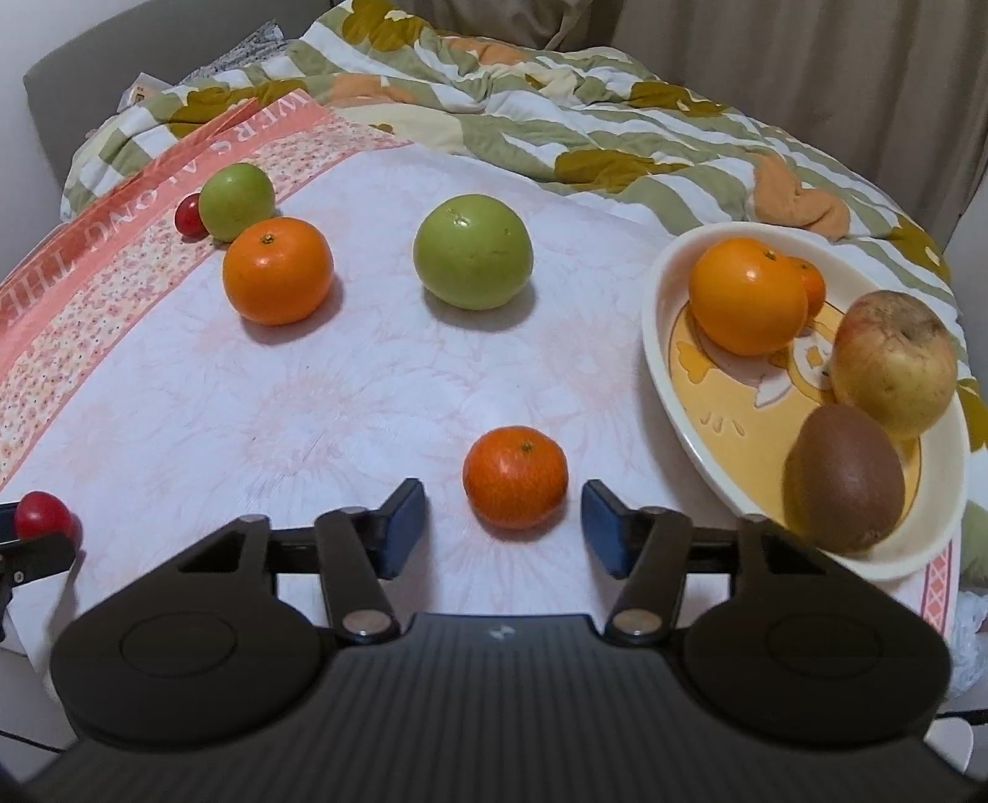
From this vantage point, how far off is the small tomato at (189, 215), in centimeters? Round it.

26 centimeters

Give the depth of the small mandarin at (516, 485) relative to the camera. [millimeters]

146 millimeters

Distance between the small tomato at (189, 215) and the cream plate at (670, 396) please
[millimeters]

321 millimeters

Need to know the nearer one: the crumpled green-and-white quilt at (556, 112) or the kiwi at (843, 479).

The kiwi

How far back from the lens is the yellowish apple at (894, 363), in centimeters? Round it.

14 centimeters

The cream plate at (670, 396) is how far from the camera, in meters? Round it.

0.16 meters

